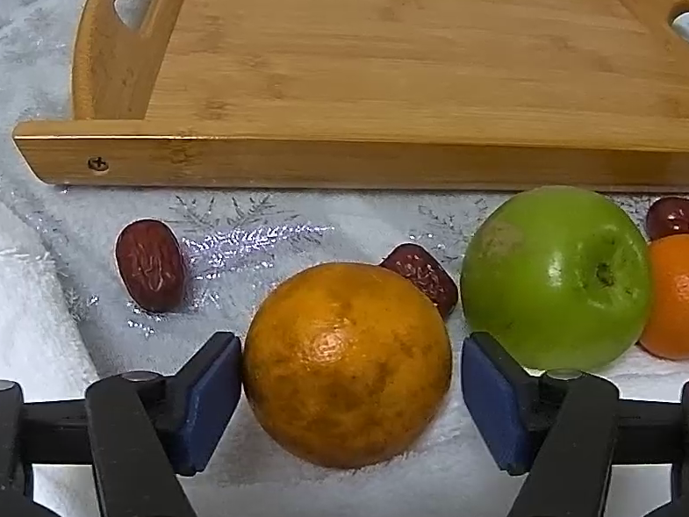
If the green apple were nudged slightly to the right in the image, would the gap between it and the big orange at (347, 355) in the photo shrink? no
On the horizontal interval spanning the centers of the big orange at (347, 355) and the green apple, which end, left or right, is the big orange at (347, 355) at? left
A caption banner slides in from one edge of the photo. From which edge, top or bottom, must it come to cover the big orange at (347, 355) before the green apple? bottom
